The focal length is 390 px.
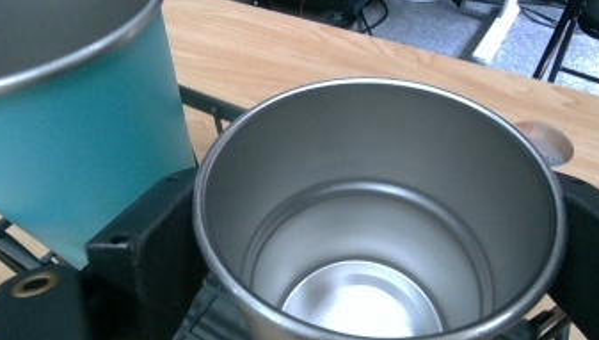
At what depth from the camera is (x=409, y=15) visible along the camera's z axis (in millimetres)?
1705

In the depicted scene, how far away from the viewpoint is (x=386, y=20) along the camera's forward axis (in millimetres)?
1685

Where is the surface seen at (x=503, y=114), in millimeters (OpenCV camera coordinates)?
(165, -45, 301)

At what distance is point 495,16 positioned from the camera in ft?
5.395

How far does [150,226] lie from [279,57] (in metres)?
0.334

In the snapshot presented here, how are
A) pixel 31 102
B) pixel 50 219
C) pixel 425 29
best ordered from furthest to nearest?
1. pixel 425 29
2. pixel 50 219
3. pixel 31 102

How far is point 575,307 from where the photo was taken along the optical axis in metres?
0.071

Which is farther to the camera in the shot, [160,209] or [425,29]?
[425,29]

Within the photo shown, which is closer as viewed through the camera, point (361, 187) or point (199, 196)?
point (199, 196)

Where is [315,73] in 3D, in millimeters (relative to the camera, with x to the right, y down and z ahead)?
(15, -89, 357)

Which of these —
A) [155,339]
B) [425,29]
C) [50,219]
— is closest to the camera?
[155,339]

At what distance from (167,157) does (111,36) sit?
0.166 ft

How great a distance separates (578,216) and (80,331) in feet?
0.277

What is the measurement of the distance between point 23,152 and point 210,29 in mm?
361

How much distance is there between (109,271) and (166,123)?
76 mm

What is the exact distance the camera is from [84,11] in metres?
0.148

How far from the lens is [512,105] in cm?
30.7

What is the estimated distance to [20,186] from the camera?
0.108 meters

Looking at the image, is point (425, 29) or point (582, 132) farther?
point (425, 29)

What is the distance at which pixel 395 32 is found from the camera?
1.603m

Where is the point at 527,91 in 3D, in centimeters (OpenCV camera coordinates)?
(19.6, -6.7, 31.8)

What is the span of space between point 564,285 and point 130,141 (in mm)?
116

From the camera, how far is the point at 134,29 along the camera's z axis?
0.327 ft
